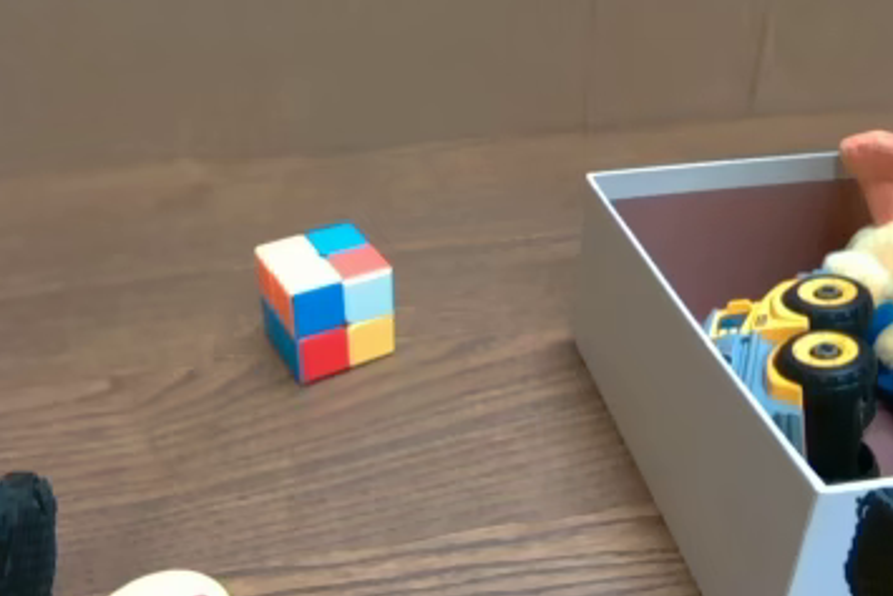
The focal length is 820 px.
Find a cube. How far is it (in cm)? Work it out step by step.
Pixel: (323, 270)
Endpoints: (310, 233), (348, 369)
Size in the image = sqrt((348 - 310)**2 + (369 - 233)**2) = 141 px
Actual size ~ 6.7 cm
Distance = focal length * actual size / size in the image = 820 * 6.7 / 141 = 39.0 cm
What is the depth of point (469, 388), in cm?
37.8
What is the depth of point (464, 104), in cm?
61.9
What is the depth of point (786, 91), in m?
0.67
